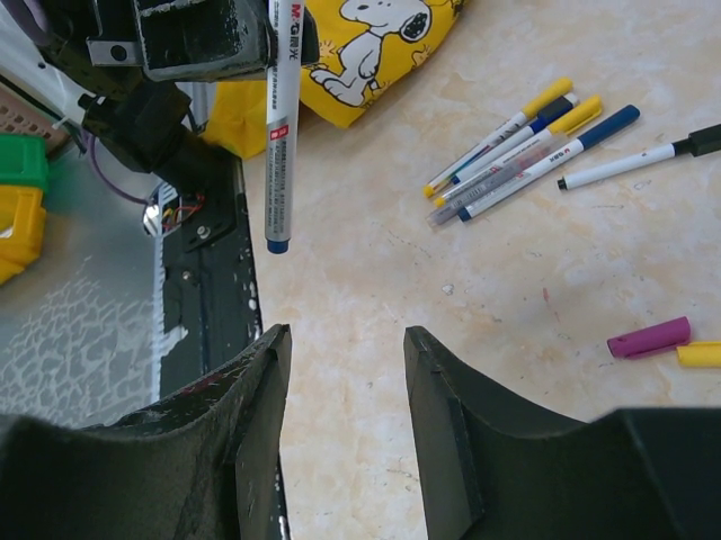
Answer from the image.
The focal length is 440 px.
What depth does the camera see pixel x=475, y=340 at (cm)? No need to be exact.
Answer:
30cm
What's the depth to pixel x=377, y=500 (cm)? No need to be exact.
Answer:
29cm
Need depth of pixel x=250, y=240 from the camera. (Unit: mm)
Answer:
453mm
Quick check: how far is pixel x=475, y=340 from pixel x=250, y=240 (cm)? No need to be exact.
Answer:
26cm
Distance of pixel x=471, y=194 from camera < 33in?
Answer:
yes
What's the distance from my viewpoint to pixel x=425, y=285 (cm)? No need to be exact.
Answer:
34cm
